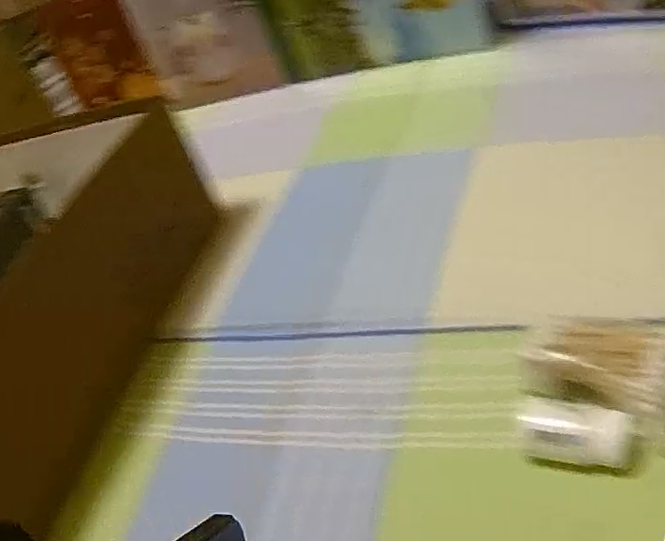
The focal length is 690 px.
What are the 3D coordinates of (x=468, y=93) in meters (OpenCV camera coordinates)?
(0.109, -0.149, 0.566)

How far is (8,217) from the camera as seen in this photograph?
1.742 ft

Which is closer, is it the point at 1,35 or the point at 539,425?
the point at 539,425

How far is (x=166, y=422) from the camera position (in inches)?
16.24

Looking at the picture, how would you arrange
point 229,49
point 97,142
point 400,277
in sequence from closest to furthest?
point 400,277, point 97,142, point 229,49

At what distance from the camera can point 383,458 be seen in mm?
338

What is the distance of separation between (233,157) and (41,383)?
0.298 metres

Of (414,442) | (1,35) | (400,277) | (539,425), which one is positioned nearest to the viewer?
(539,425)

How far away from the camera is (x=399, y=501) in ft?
1.037

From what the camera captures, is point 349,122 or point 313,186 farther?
point 349,122

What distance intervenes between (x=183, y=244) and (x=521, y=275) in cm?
24.2

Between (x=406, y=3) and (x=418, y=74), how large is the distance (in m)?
0.067

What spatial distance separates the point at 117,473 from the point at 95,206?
0.160 metres

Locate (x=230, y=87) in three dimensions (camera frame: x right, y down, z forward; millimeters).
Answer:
(-108, -188, 704)

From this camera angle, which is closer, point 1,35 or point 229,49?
point 229,49

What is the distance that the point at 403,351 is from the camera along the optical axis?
0.386m

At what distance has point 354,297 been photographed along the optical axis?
43.1 cm

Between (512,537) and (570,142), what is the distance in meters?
0.296

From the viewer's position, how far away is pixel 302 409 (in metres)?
0.383

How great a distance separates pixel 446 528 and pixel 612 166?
27.1 centimetres

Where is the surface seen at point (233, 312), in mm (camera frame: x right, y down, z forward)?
(-66, 27, 464)

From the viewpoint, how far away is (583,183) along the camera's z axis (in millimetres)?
435

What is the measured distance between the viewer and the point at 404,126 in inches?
21.95
